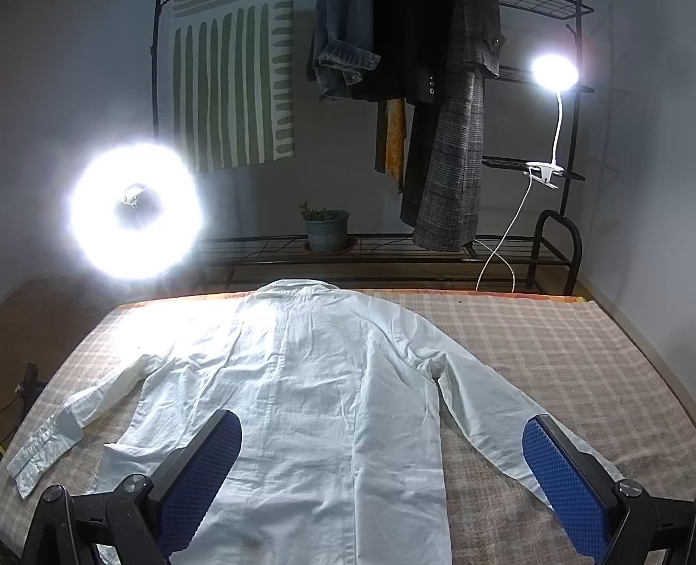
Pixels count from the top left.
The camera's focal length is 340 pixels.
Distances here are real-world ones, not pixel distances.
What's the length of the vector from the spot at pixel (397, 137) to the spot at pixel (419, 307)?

21.8 inches

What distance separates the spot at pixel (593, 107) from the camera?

45.0 inches

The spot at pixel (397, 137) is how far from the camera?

36.3 inches

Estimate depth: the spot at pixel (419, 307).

25.1 inches

